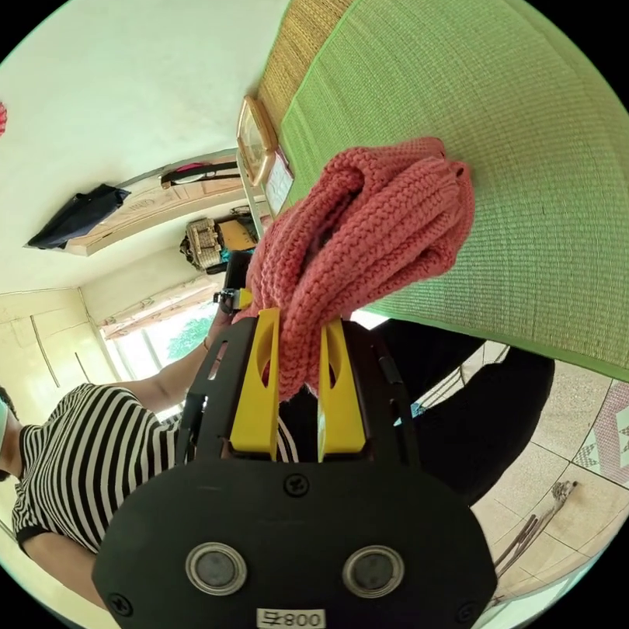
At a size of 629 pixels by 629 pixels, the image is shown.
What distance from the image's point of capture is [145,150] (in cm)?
65.5

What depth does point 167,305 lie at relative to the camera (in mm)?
2692

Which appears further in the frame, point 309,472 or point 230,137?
point 230,137

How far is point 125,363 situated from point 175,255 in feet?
7.044

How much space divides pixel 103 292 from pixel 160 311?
100.1cm

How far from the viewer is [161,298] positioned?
2.607 meters

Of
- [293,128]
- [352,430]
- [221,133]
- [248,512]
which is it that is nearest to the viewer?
[248,512]

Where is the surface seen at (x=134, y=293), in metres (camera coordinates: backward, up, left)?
(-2.489, 0.308, 2.571)

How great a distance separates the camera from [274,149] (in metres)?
0.667

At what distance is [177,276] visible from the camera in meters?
2.663

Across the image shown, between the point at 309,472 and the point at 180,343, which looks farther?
the point at 180,343

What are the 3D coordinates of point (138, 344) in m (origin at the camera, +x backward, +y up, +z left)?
(-2.851, -0.484, 2.865)

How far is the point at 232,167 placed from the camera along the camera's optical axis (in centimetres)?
106.1

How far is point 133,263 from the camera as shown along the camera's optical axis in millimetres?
2387

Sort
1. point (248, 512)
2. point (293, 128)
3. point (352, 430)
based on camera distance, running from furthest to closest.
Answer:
point (293, 128) > point (352, 430) > point (248, 512)

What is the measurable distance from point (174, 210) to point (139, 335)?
2275 millimetres

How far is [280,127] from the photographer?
605 mm

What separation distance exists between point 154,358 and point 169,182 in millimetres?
3096

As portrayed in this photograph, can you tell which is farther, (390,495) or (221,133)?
(221,133)

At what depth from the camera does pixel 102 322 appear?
2304 millimetres

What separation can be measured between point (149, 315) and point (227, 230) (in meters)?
1.754

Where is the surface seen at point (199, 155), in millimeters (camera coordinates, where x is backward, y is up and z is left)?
(-938, 901, 627)

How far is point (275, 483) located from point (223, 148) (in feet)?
4.705
